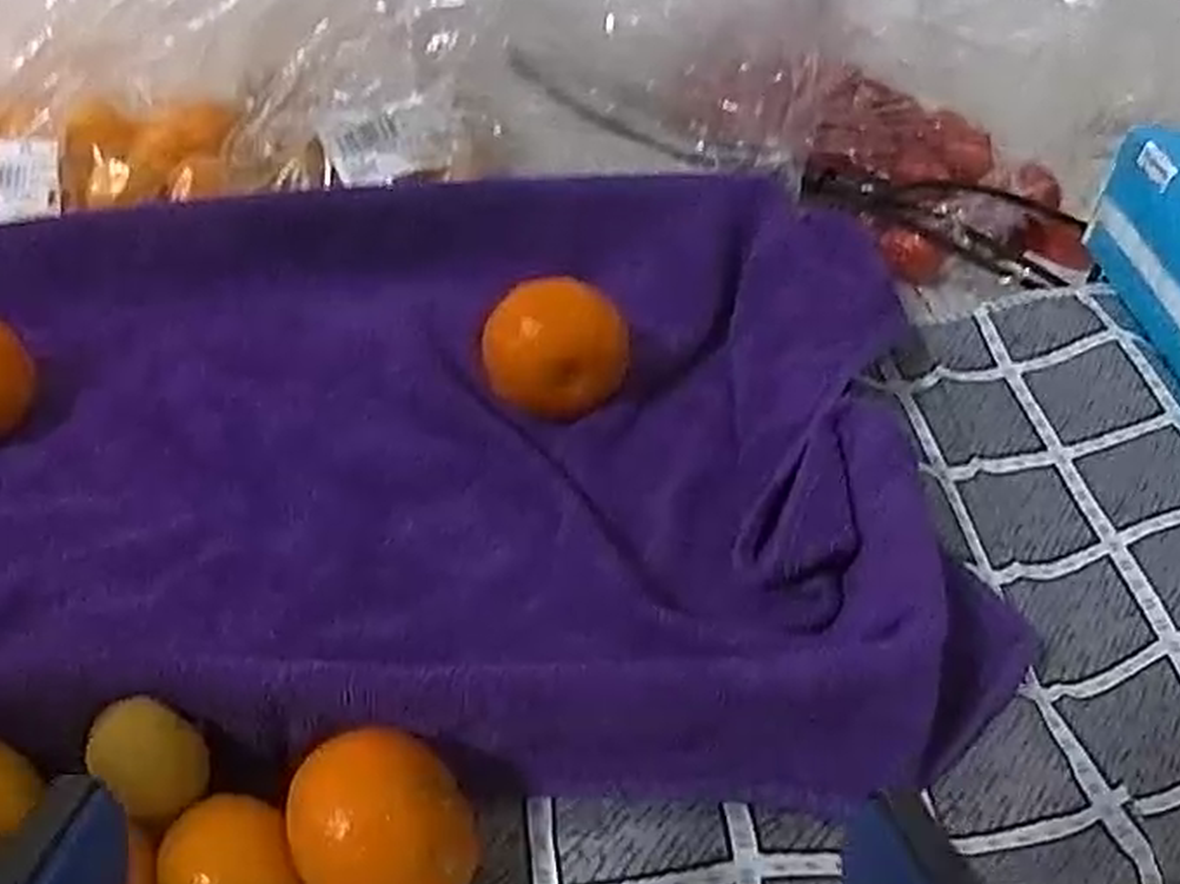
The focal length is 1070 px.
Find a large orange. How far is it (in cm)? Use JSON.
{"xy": [379, 815], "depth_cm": 19.3}
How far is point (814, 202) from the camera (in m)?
0.37
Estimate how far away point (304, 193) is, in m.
0.35
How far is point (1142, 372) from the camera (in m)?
0.29
